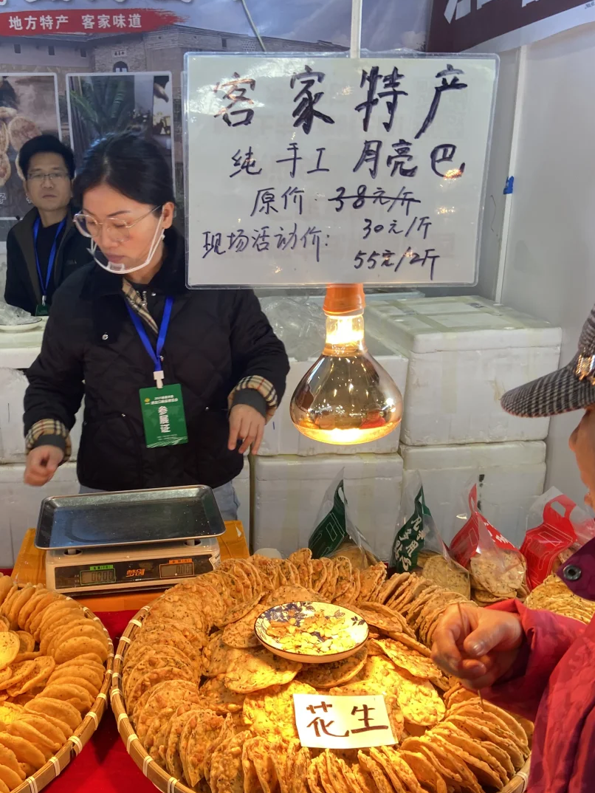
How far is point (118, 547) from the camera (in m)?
1.468
